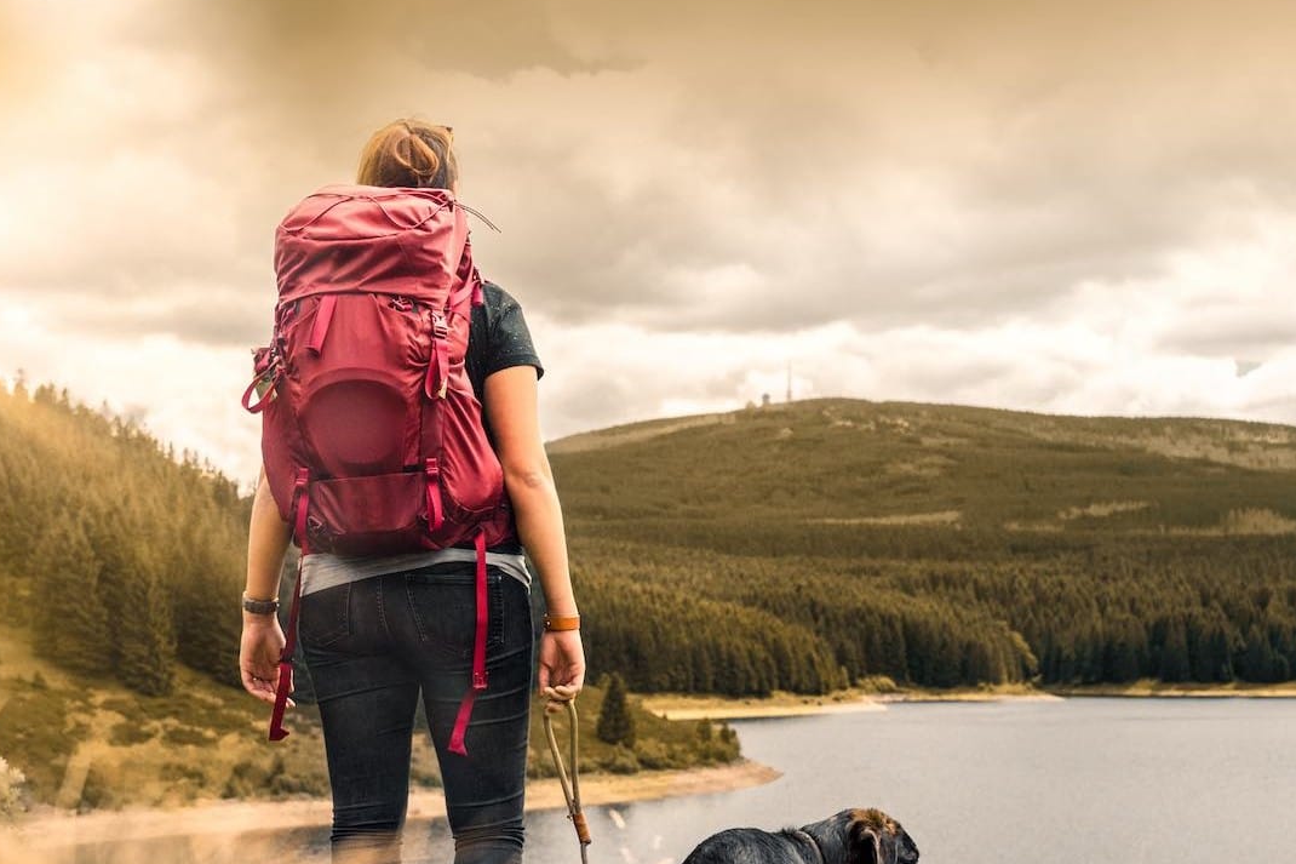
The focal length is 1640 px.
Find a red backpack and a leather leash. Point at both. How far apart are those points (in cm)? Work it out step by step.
Red backpack: pixel (377, 390), depth ~ 282.7 cm
Leather leash: pixel (578, 819), depth ~ 326.6 cm
Gap in the image plane ~ 84.5 cm
Depth gap = 326.6 - 282.7 = 43.9 cm
Straight-line distance = sqrt(gap in the image plane**2 + depth gap**2) = sqrt(84.5**2 + 43.9**2) = 95.2 cm
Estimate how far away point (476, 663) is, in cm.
296.6
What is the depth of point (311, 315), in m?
2.815
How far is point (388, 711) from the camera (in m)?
3.120
